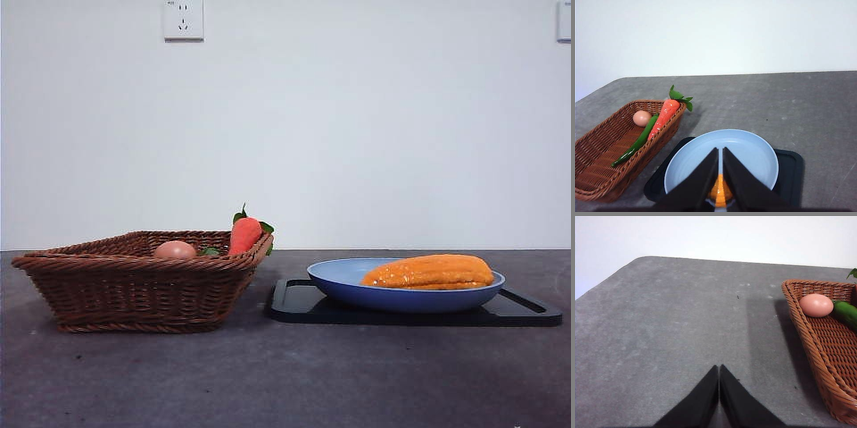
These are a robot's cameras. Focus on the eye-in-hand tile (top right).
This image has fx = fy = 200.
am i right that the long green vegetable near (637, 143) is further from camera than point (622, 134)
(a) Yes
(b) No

b

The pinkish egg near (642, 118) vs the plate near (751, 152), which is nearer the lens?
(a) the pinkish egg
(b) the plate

b

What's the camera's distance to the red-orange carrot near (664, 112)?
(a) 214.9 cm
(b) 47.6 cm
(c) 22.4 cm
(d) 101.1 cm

b

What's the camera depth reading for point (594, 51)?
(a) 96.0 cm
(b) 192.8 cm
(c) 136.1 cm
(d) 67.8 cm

a

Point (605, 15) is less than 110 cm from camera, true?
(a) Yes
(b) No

a

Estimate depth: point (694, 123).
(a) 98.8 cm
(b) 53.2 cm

b

